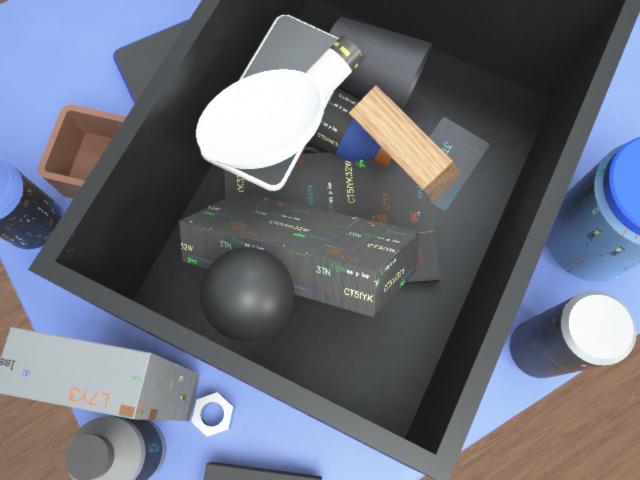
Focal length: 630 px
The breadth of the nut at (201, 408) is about 1.5 inches.
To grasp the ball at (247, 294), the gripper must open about 2.5 inches.
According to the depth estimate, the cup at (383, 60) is 21.3 inches from the camera.
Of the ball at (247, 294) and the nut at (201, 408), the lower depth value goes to the ball.
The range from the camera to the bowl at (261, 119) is 19.9 inches.
